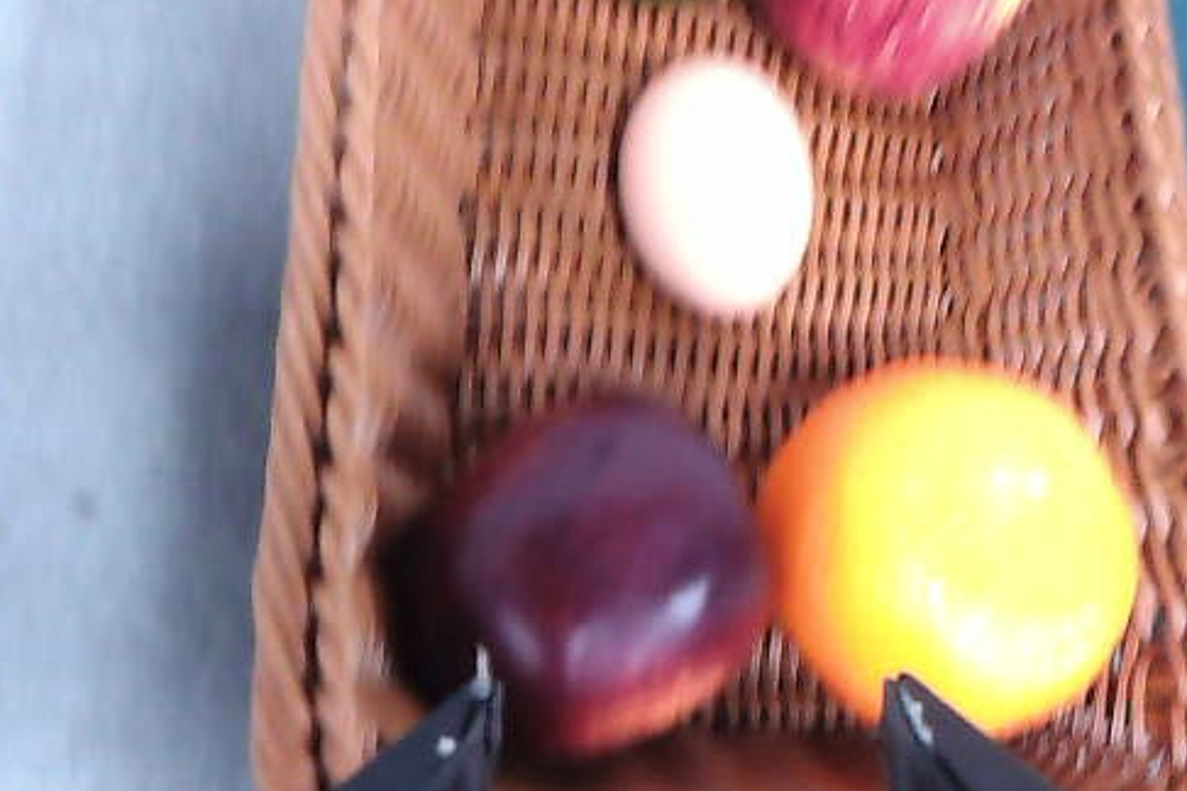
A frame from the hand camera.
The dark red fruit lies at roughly 18.2 cm from the camera.
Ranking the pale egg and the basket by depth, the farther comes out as the pale egg.
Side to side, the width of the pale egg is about 4.4 cm.
